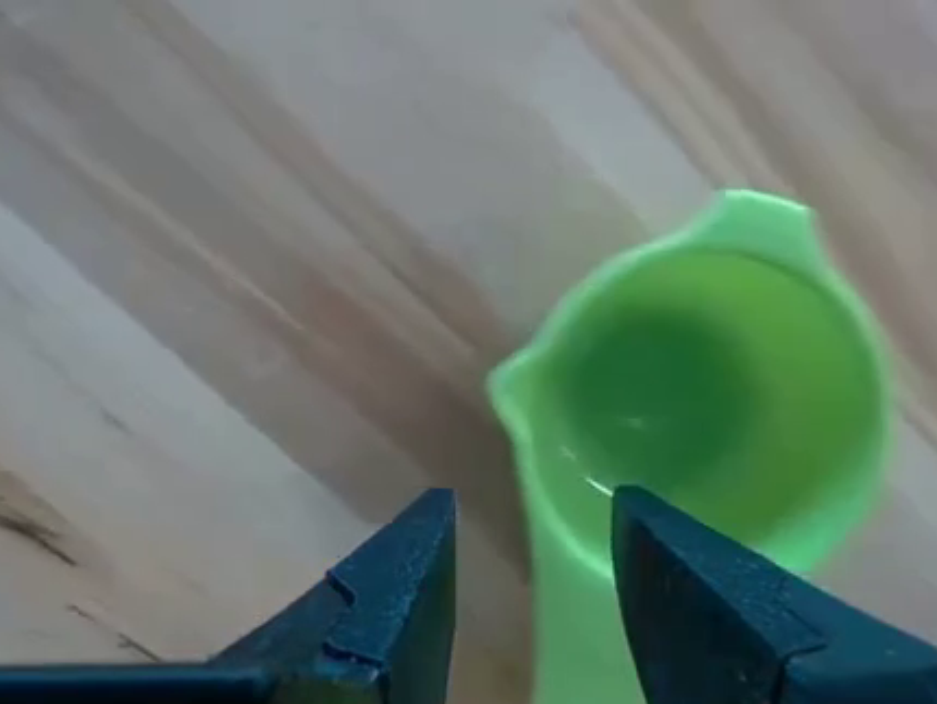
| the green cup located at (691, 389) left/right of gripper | right |
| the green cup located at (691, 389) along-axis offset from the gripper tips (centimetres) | 4.4 |
